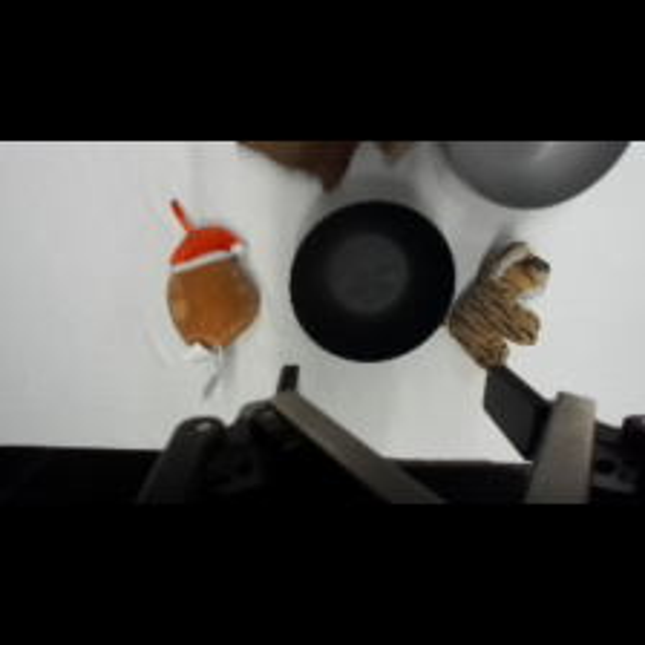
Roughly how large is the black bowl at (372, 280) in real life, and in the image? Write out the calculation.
Physical span ~ 17.4 cm
Edge pixels: (292, 282), (453, 282)
Apparent span = 453 - 292 = 161 px
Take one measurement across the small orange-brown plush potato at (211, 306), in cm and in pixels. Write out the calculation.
Physical span ~ 13.9 cm
Edge pixels: (209, 349), (217, 229)
Apparent span = sqrt((217 - 209)**2 + (349 - 229)**2) = 120 px
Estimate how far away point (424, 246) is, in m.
0.383
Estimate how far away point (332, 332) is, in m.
0.416
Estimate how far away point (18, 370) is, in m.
0.486
